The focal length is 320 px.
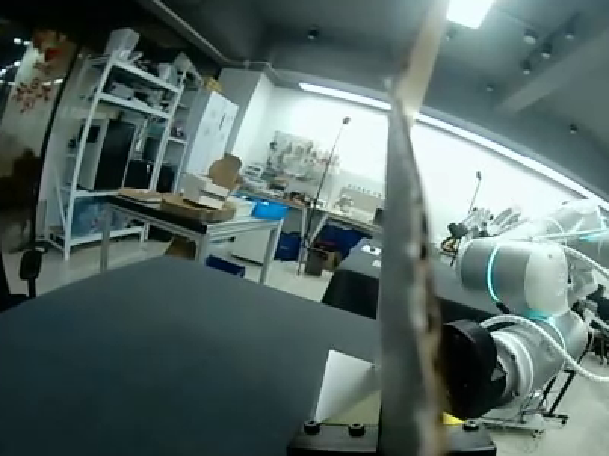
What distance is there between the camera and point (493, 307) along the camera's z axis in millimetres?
1137

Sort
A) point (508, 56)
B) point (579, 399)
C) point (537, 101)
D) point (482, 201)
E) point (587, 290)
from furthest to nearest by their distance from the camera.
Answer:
point (482, 201), point (537, 101), point (508, 56), point (579, 399), point (587, 290)

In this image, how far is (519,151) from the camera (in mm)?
3773

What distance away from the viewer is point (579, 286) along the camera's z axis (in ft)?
3.736

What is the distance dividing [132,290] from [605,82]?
13.324 feet

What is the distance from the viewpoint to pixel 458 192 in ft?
14.453

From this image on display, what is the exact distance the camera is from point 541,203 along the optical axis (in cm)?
416.3

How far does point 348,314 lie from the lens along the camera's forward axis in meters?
0.705

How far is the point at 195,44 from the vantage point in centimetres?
355.4

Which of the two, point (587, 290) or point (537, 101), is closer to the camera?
point (587, 290)

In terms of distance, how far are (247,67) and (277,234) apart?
10.325ft

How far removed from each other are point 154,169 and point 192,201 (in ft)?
6.765

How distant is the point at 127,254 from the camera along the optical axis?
2764mm

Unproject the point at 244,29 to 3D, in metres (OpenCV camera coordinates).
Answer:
(-1.000, -2.692, 3.676)

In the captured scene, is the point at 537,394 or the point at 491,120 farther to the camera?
the point at 491,120

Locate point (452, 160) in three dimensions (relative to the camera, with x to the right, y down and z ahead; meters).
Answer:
(2.185, -1.101, 4.425)

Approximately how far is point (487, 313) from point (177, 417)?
45.15 inches

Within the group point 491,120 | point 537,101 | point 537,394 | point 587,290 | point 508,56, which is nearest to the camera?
point 587,290

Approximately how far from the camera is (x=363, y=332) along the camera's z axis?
617 millimetres

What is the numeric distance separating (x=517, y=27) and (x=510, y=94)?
115.0 cm

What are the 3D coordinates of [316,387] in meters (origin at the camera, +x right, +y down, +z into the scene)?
(0.008, 0.215, 0.396)

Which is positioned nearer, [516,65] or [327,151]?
[516,65]

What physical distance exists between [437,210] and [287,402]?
4.587 metres
